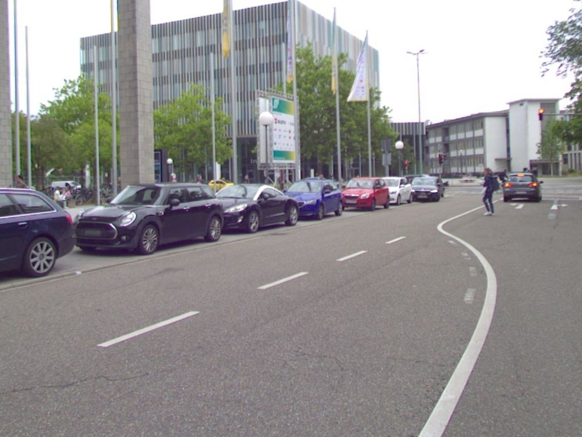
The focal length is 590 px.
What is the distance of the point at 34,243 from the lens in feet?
30.7

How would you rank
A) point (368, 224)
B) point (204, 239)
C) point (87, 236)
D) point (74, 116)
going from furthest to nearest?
point (74, 116)
point (368, 224)
point (204, 239)
point (87, 236)

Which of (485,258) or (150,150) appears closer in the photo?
(485,258)

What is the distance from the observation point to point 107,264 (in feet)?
37.1

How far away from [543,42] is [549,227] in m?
19.4

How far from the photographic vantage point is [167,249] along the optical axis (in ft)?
44.2

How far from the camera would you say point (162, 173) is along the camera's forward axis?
71.1 feet

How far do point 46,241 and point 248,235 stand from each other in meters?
7.54

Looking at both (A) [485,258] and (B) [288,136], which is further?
(B) [288,136]

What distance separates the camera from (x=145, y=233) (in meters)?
12.1

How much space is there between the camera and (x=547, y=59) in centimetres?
3215

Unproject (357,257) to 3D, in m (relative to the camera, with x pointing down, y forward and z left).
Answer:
(0.70, 11.36, -1.24)

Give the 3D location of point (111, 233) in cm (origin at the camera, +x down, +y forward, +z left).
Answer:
(29, 1151, 353)

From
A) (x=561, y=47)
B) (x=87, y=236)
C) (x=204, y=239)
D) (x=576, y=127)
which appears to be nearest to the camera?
(x=87, y=236)

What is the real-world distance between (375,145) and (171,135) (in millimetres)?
20519

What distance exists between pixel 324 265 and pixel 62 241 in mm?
4524

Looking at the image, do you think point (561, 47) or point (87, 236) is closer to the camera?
point (87, 236)

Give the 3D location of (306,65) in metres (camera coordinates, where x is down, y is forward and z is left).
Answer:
(-12.90, 50.38, -1.36)

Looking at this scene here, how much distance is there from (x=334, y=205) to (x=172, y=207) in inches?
446

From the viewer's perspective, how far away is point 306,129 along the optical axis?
155 ft

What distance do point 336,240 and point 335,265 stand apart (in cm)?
459

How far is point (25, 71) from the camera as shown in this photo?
3149 centimetres

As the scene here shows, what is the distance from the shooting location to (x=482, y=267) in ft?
32.4
